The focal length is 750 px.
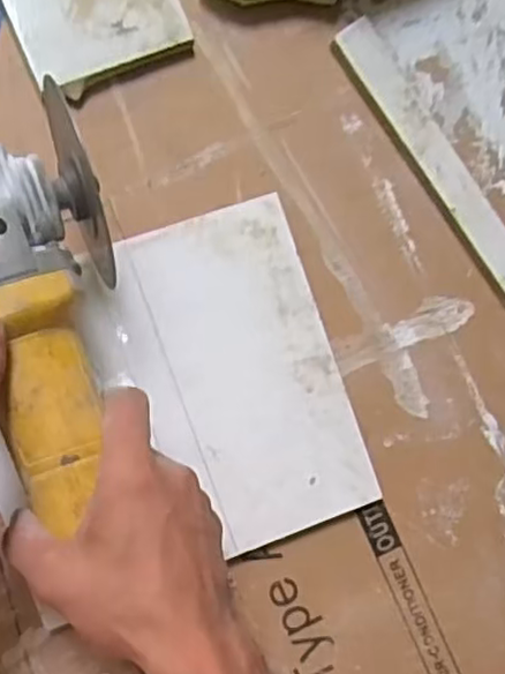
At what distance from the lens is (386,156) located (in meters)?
0.519

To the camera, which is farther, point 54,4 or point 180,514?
point 54,4

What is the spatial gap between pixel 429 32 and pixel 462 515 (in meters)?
0.309

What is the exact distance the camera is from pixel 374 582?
0.466 meters

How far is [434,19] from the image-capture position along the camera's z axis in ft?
1.796

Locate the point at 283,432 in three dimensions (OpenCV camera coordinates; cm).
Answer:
(1.8, 6.1, 46.3)

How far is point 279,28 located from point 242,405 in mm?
235

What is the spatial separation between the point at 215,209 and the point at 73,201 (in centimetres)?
11.3

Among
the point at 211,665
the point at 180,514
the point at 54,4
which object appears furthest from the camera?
the point at 54,4

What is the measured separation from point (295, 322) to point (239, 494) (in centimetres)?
11.2

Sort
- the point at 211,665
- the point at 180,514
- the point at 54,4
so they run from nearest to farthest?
1. the point at 211,665
2. the point at 180,514
3. the point at 54,4

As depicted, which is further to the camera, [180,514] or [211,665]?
[180,514]

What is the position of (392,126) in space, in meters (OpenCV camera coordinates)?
(0.085, -0.124, 0.521)

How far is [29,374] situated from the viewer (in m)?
0.359

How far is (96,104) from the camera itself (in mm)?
484

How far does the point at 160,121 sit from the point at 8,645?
0.328 metres

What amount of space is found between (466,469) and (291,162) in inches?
8.83

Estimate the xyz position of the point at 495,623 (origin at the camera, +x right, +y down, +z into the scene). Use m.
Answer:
(0.161, 0.190, 0.479)

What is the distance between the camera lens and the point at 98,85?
48.3cm

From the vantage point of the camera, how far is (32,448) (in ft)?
1.173

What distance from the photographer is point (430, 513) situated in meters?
0.483

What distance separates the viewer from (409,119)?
52.3 centimetres
